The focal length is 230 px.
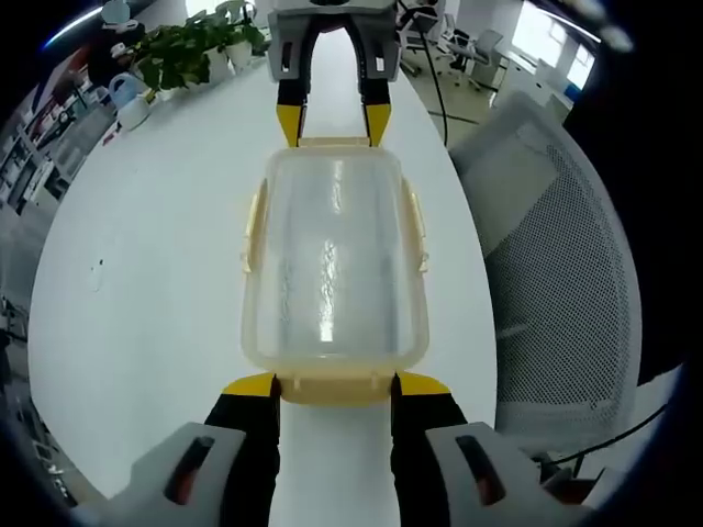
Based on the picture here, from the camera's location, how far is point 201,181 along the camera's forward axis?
0.962 ft

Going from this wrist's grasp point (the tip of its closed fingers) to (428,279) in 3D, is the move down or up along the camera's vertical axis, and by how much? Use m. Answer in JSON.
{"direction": "up", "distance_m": 0.036}

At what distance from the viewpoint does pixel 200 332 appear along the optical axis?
0.21 m

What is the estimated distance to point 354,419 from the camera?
18.2 cm

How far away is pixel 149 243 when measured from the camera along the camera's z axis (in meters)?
0.25

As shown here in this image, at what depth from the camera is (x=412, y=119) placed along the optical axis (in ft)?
1.18

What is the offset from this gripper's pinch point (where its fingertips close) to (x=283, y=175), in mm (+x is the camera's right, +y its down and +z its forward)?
(-46, -121, 42)

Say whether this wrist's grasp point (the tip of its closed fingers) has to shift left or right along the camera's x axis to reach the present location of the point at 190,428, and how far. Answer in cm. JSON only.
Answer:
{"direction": "left", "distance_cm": 4.8}

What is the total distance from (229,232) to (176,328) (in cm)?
13.5

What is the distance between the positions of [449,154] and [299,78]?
289 mm

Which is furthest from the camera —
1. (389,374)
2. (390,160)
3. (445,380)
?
(445,380)

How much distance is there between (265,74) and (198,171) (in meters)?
0.42

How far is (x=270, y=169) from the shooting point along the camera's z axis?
0.529ft

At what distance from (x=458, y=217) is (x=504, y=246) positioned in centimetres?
8.2

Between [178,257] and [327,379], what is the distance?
0.846 ft

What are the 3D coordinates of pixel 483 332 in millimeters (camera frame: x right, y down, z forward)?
(149, 72, 214)

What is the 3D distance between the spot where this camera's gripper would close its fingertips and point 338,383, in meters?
0.02

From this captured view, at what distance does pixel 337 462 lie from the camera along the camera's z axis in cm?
16.4

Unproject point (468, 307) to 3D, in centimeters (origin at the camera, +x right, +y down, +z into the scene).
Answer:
(13.1, 4.5, 22.5)

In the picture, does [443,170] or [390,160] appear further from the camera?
[443,170]

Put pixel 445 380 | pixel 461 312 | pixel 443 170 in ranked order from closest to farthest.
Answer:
1. pixel 445 380
2. pixel 461 312
3. pixel 443 170

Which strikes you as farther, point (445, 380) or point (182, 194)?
point (182, 194)

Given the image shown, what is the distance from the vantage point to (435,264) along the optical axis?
24.5 centimetres

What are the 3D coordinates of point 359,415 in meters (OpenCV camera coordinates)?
(0.012, 0.139, 0.184)

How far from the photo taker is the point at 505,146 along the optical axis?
0.25 m

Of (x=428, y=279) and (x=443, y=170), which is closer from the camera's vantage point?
(x=428, y=279)

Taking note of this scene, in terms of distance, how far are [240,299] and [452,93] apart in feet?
9.97
